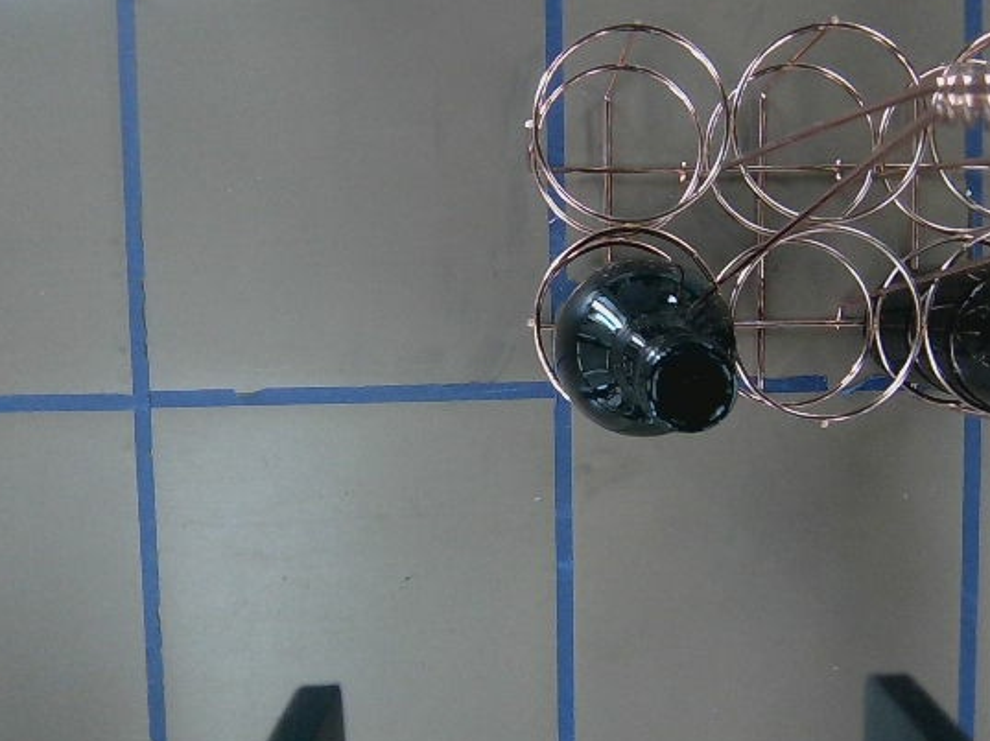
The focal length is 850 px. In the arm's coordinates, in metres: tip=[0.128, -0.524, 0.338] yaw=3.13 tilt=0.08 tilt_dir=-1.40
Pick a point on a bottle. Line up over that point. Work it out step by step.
Bottle: pixel (651, 382)
Where the gripper would land: (567, 477)
Offset right in the picture: about 0.020 m
Offset up in the picture: about 0.057 m
Picture right, in the arm's axes = (cos(yaw), sin(yaw)) = (cos(3.13), sin(3.13)) = (-1.000, 0.012)
Picture up, in the arm's axes = (-sin(yaw), cos(yaw)) = (-0.012, -1.000)
Move = offset right * picture right + offset up * picture up = 0.020 * (-1.000, 0.012) + 0.057 * (-0.012, -1.000) = (-0.021, -0.057) m
New position = tip + move = (0.128, -0.524) + (-0.021, -0.057) = (0.107, -0.581) m
Length of the move = sqrt((-0.021)^2 + (-0.057)^2) = 0.061 m
Lined up before moving (within 0.02 m)? 0.061 >= 0.02, so no
